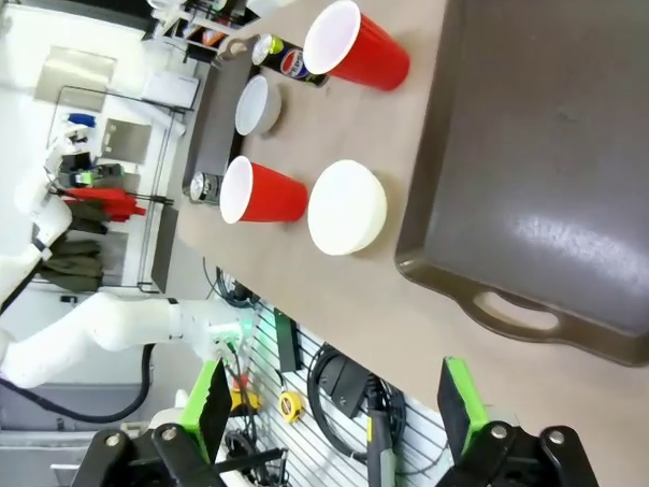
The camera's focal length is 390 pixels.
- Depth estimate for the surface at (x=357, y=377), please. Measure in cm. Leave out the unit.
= 65.2
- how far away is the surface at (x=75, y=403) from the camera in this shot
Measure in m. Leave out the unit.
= 3.740
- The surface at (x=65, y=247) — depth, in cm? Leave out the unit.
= 353.9
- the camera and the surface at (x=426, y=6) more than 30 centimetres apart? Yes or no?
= yes
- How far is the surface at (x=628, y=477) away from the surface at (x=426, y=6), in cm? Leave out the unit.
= 56.3
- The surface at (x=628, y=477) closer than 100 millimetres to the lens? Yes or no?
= no
